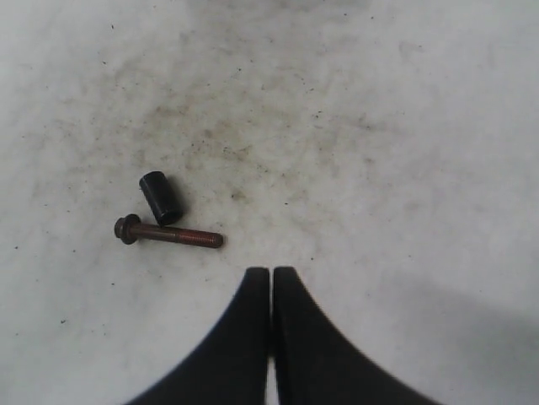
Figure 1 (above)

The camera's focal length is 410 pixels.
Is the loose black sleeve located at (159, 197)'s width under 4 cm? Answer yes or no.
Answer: Yes.
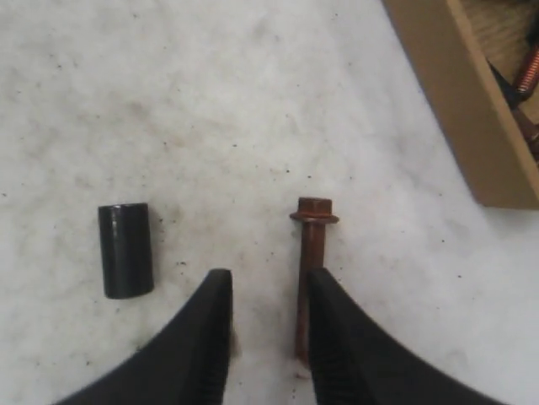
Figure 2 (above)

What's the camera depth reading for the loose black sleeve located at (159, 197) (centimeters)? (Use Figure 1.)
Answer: From the lens, the loose black sleeve located at (159, 197) is about 27.1 cm away.
